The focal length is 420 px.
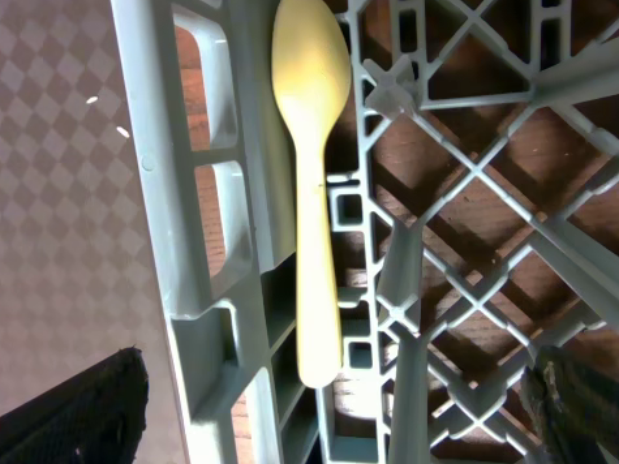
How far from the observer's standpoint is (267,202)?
147 mm

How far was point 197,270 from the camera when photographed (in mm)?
109

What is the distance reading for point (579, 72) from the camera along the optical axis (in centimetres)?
10.7

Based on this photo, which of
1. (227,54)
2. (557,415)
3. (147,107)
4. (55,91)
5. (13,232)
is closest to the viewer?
(557,415)

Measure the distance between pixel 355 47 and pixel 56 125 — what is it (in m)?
0.159

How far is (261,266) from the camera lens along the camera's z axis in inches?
5.75

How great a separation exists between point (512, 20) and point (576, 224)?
8.6cm

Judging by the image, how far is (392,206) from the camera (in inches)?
7.41

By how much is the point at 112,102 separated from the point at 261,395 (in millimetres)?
156

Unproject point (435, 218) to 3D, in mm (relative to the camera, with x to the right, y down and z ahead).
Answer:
(56, -6, 185)

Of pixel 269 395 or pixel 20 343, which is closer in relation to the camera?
pixel 269 395

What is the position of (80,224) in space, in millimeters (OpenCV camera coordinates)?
(-122, -4, 231)

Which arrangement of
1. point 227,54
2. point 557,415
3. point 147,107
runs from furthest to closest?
point 227,54 → point 147,107 → point 557,415

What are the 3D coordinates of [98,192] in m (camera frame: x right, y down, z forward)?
(-0.109, -0.021, 0.223)

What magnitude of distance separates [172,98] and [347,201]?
0.310ft

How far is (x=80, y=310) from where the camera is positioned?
0.244 meters

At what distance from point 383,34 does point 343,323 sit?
0.125 metres

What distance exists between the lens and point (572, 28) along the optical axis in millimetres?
151

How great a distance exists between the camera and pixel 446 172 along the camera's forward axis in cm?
17.9

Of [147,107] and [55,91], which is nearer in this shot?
[147,107]

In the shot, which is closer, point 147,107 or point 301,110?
point 147,107

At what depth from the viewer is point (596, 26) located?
14.9 centimetres

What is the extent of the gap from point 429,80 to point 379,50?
2.4cm
